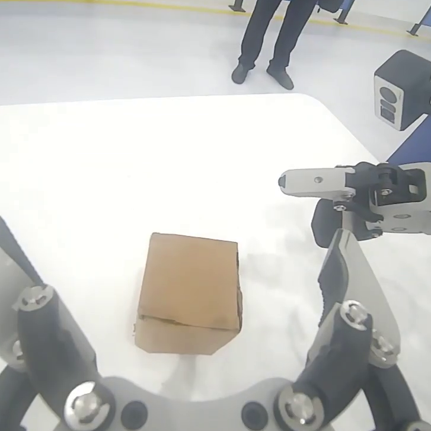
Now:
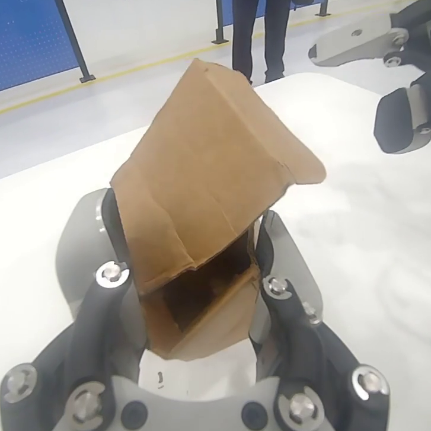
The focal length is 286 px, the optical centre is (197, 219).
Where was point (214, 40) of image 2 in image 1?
[232, 5]
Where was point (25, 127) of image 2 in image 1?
[6, 26]
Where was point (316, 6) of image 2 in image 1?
[338, 12]
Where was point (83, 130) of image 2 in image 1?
[70, 52]
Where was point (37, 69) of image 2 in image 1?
out of view
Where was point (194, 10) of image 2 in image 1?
out of view
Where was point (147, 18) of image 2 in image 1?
out of view
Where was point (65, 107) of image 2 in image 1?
[56, 18]
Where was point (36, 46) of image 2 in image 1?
out of view
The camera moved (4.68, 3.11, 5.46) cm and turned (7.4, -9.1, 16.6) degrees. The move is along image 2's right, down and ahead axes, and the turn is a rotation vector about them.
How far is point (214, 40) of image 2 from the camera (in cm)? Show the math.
In image 1: (232, 5)
Lens distortion: too large to triangulate
Estimated depth ≈ 300.4 cm
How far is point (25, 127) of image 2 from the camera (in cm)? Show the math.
In image 1: (6, 26)
Lens distortion: too large to triangulate
Estimated depth ≈ 231.4 cm
